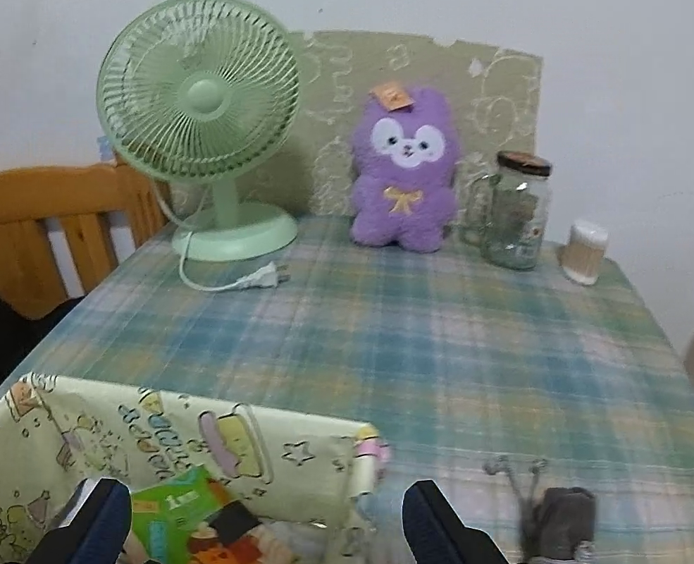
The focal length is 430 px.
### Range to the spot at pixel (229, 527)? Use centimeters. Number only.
16.0

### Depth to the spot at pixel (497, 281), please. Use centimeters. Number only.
51.1

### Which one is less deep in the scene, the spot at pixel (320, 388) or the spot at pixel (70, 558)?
spot at pixel (70, 558)

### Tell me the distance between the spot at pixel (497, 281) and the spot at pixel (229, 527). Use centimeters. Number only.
43.5

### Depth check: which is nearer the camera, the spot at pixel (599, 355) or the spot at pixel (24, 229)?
spot at pixel (599, 355)

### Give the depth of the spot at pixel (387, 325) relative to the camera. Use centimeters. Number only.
41.8

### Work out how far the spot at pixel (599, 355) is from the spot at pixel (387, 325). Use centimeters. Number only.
22.9

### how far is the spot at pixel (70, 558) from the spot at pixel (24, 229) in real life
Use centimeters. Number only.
88.6

